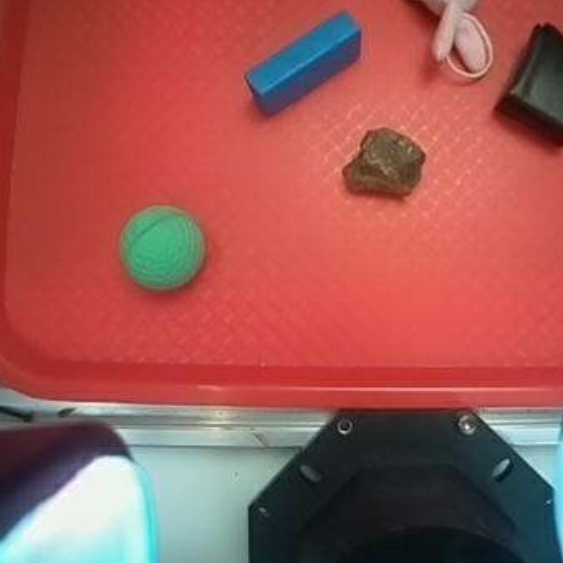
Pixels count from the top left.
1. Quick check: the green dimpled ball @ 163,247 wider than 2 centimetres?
yes
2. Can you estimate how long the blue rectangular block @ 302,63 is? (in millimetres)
62 millimetres
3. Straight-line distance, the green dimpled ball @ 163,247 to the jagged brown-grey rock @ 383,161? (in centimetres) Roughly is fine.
11 centimetres
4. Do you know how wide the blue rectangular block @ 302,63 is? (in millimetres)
26 millimetres
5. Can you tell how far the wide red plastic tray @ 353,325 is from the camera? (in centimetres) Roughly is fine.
28 centimetres
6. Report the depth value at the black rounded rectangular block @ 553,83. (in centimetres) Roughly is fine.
27 centimetres
